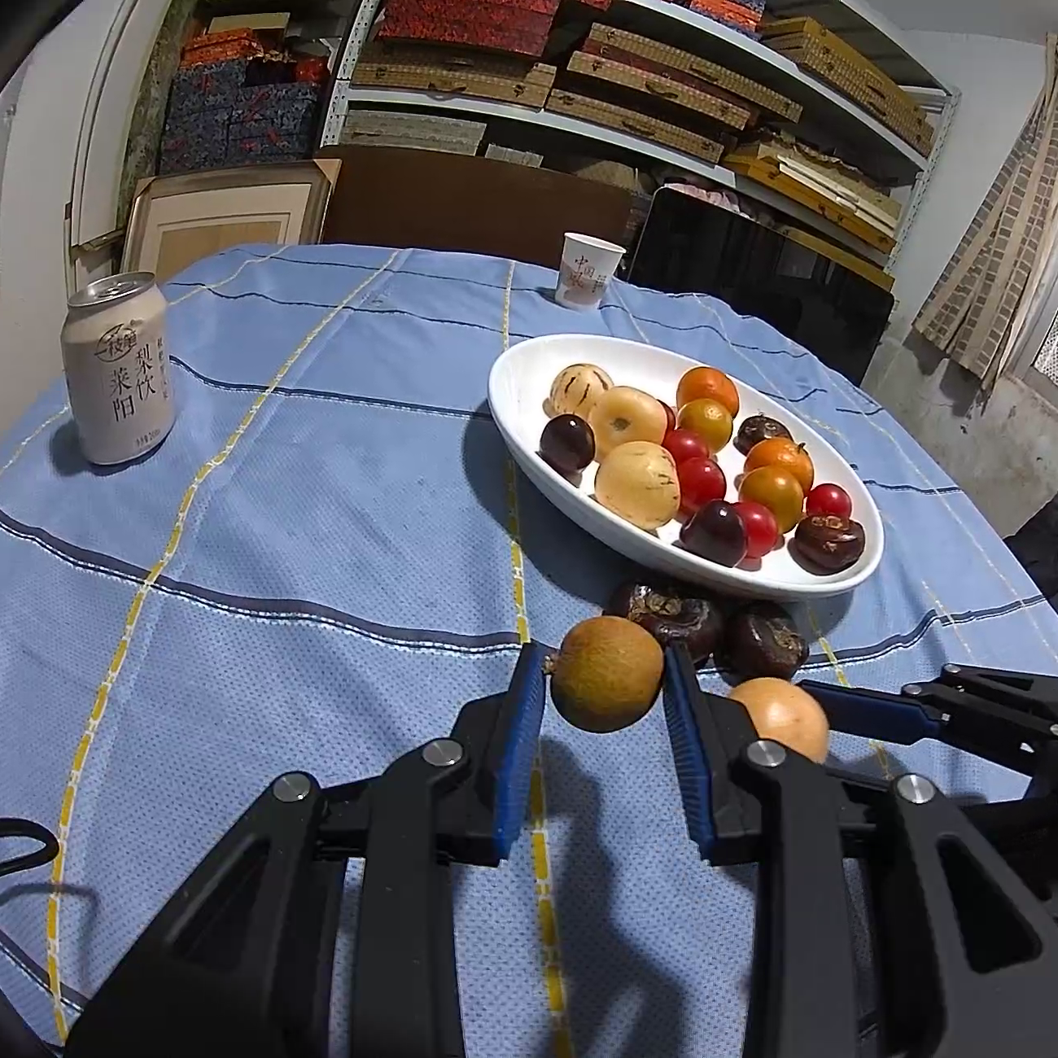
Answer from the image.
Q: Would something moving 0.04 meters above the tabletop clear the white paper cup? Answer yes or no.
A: No.
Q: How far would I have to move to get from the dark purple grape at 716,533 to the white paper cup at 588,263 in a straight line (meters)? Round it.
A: 0.42
